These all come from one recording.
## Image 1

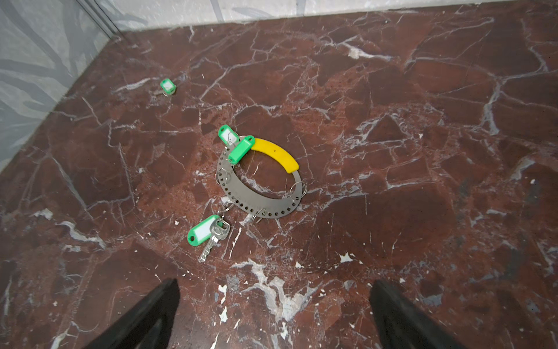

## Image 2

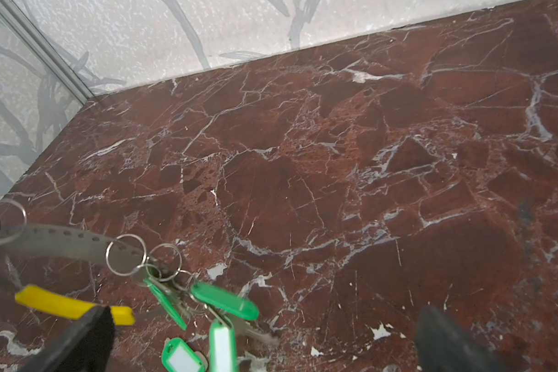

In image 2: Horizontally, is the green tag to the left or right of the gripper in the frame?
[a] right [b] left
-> [b] left
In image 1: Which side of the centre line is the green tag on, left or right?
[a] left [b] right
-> [a] left
